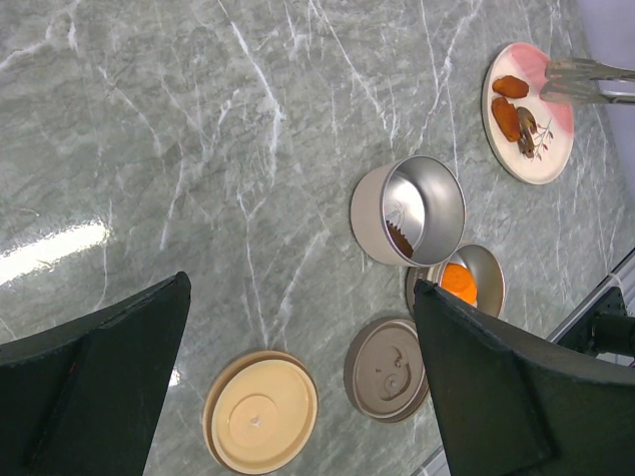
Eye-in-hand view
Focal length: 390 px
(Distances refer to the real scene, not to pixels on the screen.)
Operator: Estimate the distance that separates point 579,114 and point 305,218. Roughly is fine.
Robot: approximately 22 inches
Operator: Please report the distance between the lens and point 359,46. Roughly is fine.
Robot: approximately 18 inches
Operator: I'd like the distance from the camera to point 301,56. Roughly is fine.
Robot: approximately 16 inches
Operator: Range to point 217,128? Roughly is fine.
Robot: approximately 14 inches
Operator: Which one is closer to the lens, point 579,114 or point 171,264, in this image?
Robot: point 171,264
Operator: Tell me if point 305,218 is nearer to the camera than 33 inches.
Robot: yes
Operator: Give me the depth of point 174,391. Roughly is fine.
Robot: approximately 13 inches
